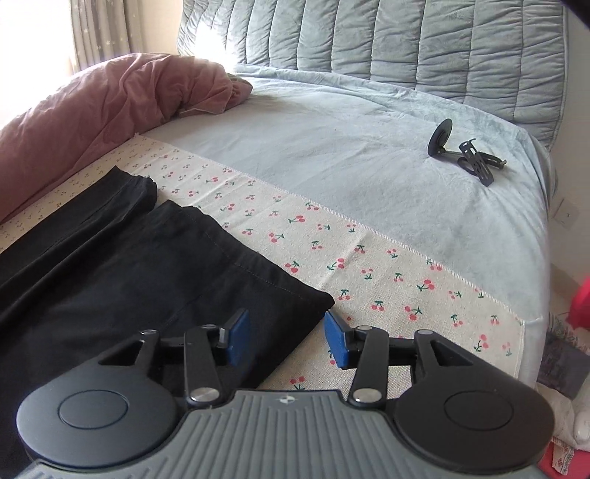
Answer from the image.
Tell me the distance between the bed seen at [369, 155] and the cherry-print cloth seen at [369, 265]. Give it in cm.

About 22.0 centimeters apart.

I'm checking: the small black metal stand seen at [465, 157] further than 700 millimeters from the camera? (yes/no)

No

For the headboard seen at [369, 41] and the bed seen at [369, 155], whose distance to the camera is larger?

The headboard, by depth.

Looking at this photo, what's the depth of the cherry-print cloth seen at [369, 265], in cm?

Roughly 22.0 centimeters from the viewpoint.

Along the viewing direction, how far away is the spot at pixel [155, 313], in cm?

About 18.4 centimeters from the camera.

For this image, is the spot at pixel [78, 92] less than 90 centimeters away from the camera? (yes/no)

Yes

